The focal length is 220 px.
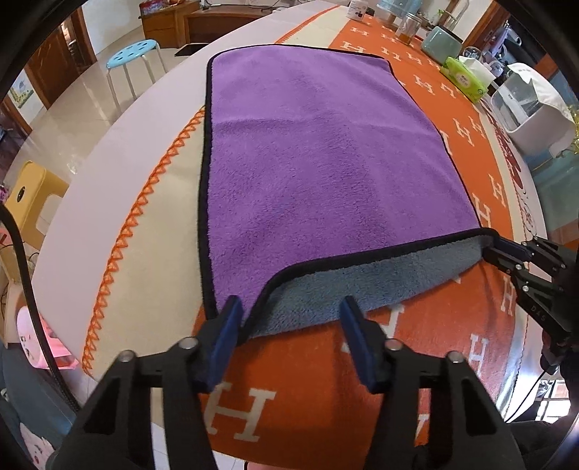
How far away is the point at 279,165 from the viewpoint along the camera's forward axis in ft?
0.528

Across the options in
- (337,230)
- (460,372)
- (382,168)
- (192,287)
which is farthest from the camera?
(382,168)

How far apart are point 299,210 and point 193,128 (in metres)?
0.123

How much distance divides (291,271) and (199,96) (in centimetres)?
20.0

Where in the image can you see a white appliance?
(532, 109)

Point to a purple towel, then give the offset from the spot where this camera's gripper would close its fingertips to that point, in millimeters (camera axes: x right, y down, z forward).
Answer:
[318,152], offset (25, -111, 40)

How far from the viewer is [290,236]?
0.147m

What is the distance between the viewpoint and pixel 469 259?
0.163 metres

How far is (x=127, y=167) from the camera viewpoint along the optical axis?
0.147 metres

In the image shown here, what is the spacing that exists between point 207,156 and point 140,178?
0.194 feet

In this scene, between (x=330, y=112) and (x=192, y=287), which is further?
(x=330, y=112)

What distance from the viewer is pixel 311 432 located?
11.5 cm

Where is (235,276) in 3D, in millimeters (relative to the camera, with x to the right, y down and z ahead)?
(-33, 19, 133)

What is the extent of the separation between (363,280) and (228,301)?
8.5 centimetres

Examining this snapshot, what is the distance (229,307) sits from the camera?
0.336 feet

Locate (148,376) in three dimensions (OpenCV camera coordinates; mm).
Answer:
(-53, 49, 61)

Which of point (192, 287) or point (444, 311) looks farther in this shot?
point (444, 311)

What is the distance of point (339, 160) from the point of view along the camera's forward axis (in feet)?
0.563

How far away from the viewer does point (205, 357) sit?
0.071m
